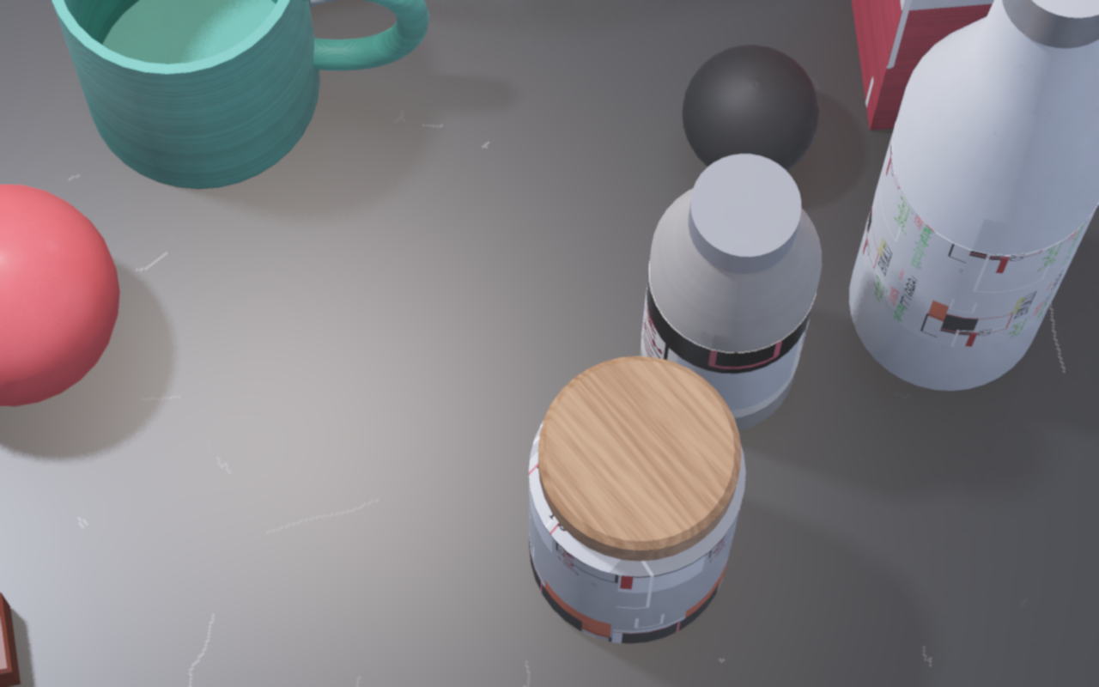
Operator: Is the spot at pixel 481,39 farther from the camera than the jar at 634,499? Yes or no?
Robot: yes
Operator: Compute the norm of the vector from the ball at 750,106 to the bottle at 734,283. (Unit: inches) Reply in plain English.
Robot: The Euclidean distance from the ball at 750,106 to the bottle at 734,283 measures 4.2 in.
Operator: Is distance camera to the bottle at 734,283 smaller than 15 in? Yes or no?
Robot: no
Operator: Camera distance of the ball at 750,106? (Unit: inches) Reply in plain English.
Robot: The z-distance from the camera to the ball at 750,106 is 35.1 in.
